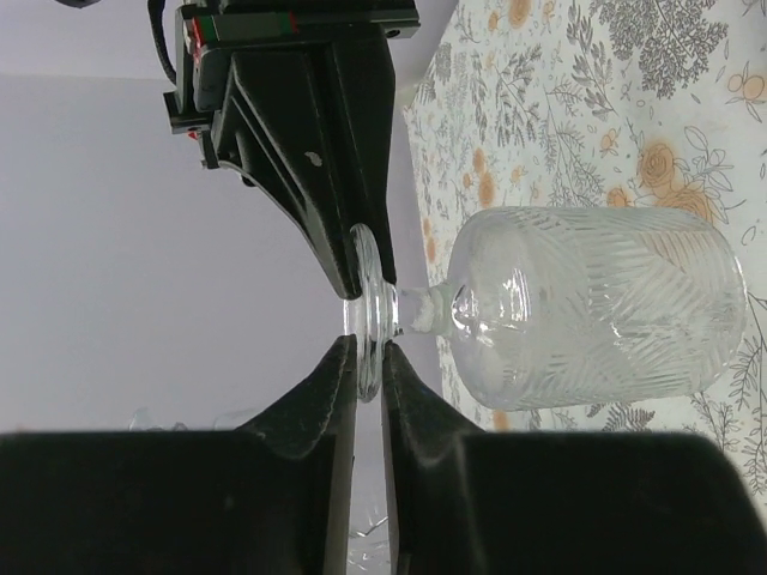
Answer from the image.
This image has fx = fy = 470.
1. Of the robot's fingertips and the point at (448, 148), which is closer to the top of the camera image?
The point at (448, 148) is nearer the top of the camera image than the robot's fingertips.
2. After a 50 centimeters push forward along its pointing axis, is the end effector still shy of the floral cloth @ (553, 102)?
no
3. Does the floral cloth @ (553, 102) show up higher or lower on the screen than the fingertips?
The floral cloth @ (553, 102) is higher in the picture.
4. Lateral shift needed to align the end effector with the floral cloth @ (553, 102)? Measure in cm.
Should be 15.2 centimeters right.
